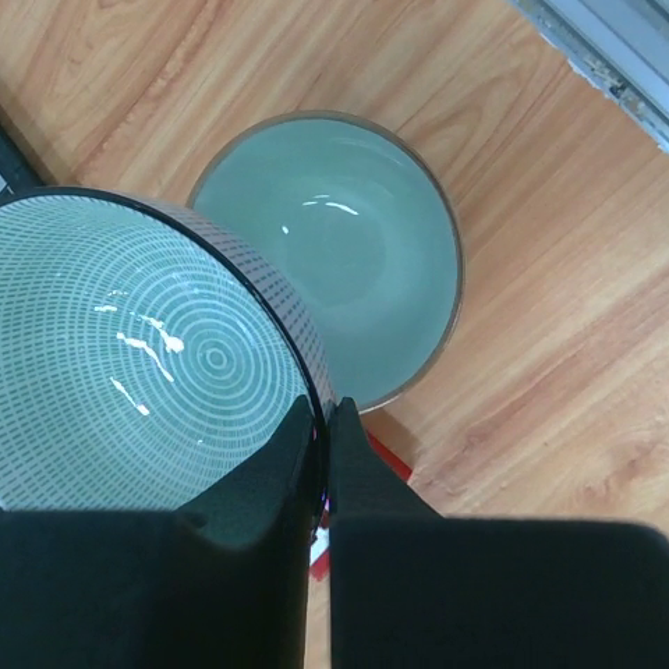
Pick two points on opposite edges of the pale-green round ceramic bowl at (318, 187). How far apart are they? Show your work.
Physical size: about 10.8 cm
Edge pixels: (259, 124), (438, 353)
Size in pixels = sqrt((438 - 259)^2 + (353 - 124)^2) = 291 px
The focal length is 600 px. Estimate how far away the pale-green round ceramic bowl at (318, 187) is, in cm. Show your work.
Distance from the camera = focal length * physical size / size in pixels = 600 * 10.8 / 291 = 22.3 cm
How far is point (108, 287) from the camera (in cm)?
16.8
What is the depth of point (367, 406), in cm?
23.9
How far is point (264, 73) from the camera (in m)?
0.293
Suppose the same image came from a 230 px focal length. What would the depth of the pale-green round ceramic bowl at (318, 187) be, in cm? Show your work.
Distance from the camera = focal length * physical size / size in pixels = 230 * 10.8 / 291 = 8.5 cm
